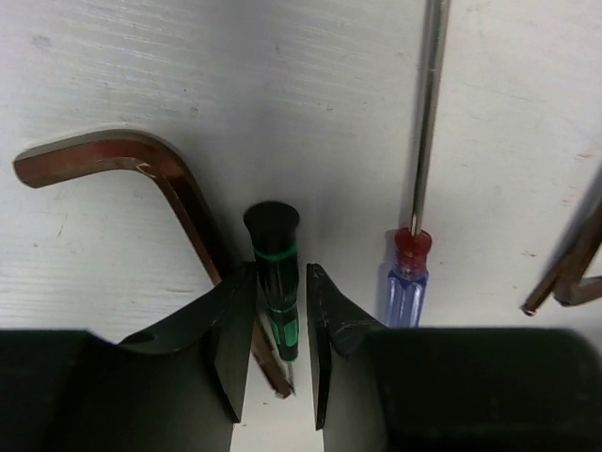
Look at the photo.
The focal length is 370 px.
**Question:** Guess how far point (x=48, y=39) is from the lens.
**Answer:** roughly 9.4 centimetres

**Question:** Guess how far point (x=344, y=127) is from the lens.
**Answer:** roughly 11.8 centimetres

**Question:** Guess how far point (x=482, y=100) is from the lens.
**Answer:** roughly 11.7 centimetres

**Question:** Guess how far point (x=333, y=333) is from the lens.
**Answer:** roughly 7.8 centimetres

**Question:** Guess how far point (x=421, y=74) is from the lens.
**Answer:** roughly 11.0 centimetres

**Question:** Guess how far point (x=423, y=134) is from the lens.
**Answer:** roughly 12.1 centimetres

